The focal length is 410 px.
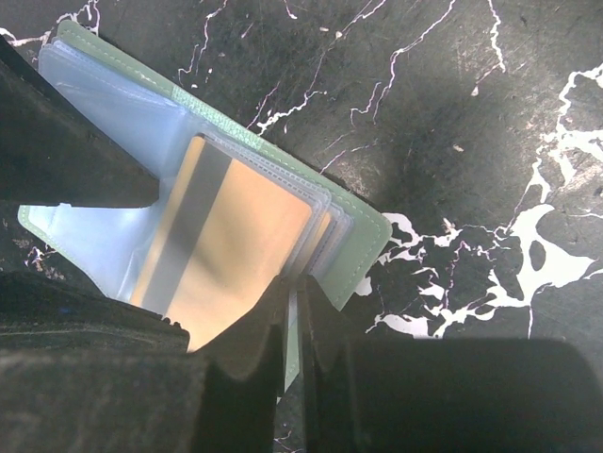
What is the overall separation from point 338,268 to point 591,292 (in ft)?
0.270

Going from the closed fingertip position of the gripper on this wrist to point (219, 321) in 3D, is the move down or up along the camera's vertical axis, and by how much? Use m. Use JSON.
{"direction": "down", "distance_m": 0.019}

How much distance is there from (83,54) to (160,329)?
0.119 m

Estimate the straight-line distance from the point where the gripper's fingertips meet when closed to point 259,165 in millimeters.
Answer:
42

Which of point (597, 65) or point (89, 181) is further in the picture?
point (89, 181)

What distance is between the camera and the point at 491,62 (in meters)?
0.124

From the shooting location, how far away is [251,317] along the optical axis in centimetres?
9.9

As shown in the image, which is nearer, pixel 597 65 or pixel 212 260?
pixel 597 65

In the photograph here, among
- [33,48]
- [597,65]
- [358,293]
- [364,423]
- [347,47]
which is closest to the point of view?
[364,423]

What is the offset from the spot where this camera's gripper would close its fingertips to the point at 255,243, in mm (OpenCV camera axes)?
(-8, -13, 3)

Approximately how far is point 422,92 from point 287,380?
12.2cm

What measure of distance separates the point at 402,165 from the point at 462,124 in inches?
0.89

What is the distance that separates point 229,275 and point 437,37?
110 millimetres

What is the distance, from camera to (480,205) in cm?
13.5

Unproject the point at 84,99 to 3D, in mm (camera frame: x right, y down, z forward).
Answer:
(-87, -51, 163)

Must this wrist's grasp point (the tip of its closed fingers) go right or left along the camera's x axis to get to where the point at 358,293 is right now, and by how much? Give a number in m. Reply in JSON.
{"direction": "right", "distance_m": 0.031}

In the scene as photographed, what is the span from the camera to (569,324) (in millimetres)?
134

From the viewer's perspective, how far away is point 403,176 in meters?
0.141

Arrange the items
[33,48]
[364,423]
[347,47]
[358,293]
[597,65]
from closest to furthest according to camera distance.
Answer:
[364,423]
[597,65]
[347,47]
[358,293]
[33,48]

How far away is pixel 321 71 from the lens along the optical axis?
0.463 feet

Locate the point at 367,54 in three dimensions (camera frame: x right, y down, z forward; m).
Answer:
(0.022, -0.057, 0.135)

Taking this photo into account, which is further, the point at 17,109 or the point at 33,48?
the point at 33,48

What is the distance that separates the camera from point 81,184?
153mm

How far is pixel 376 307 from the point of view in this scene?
0.512 feet

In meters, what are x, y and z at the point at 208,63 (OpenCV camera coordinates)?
(-0.035, -0.062, 0.155)

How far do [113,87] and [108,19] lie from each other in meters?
0.029

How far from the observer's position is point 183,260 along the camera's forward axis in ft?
0.546
